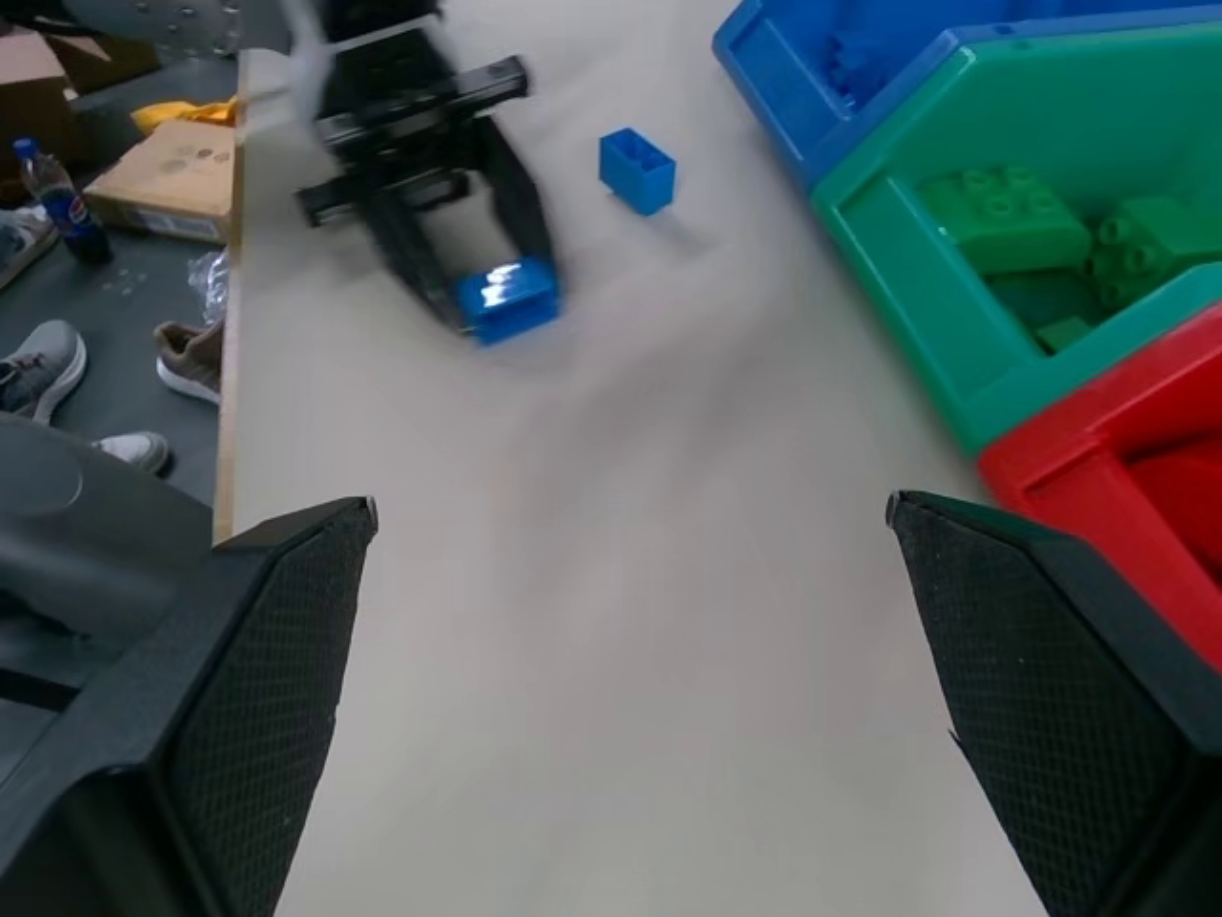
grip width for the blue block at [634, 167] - 0.024 m
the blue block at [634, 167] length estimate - 0.037 m
